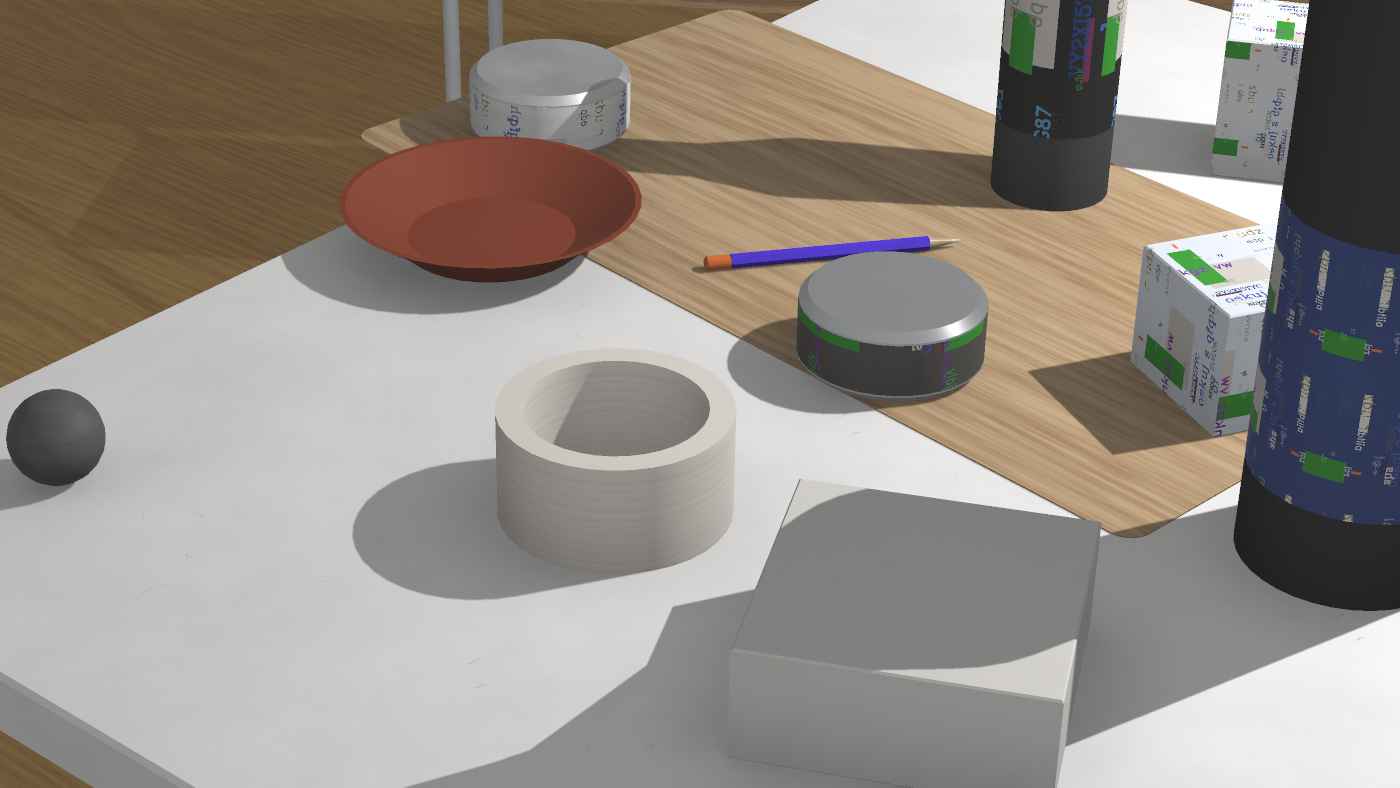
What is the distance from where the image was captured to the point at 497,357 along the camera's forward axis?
1.182 metres

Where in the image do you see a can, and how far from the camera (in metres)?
[891, 326], 1.139 metres

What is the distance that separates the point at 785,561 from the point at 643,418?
15.8 centimetres

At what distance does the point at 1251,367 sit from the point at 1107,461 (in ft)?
0.245

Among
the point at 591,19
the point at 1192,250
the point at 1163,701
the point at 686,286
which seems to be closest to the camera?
the point at 1163,701

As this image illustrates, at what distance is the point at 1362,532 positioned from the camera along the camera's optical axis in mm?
1002

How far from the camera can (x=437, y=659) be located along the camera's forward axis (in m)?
0.981

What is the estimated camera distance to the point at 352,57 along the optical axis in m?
3.823

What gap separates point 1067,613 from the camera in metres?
0.931

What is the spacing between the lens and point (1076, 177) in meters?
1.312

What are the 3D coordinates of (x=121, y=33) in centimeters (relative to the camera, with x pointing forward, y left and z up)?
(388.7, 86.0, 53.6)

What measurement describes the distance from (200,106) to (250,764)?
284.1 cm

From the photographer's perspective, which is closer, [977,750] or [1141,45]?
[977,750]

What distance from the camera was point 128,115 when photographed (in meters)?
3.632

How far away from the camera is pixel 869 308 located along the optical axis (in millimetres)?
1153

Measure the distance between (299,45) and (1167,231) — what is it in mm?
2720

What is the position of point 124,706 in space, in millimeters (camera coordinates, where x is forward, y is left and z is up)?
(953, 210, -114)
